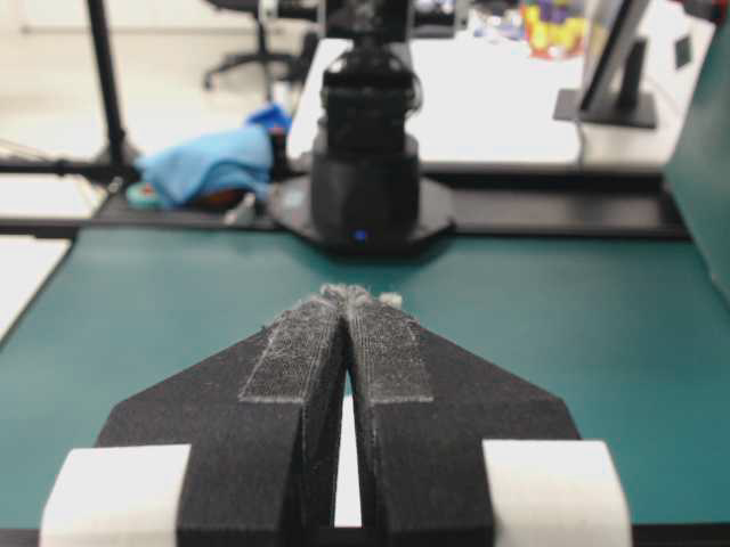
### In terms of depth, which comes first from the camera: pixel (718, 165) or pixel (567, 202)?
pixel (718, 165)

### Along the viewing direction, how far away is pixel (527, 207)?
around 91.8cm

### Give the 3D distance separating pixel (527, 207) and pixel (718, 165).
around 22.0cm

